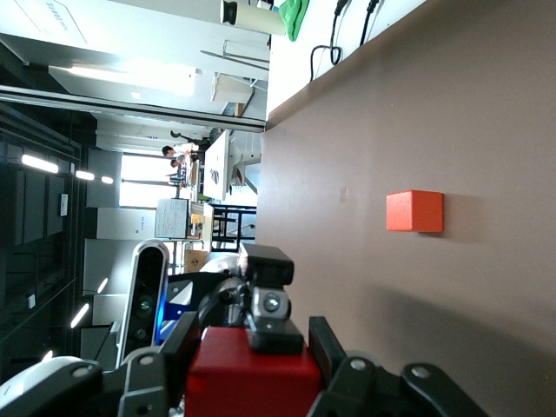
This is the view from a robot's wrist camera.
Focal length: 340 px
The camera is 31.8 cm above the table.
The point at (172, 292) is 30.9 cm above the table.
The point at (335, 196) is 0.0 cm above the table.
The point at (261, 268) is 27.0 cm above the table.
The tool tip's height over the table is 27.2 cm.
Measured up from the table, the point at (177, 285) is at 30.6 cm.
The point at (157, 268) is 32.1 cm above the table.
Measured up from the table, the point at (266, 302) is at 27.3 cm.
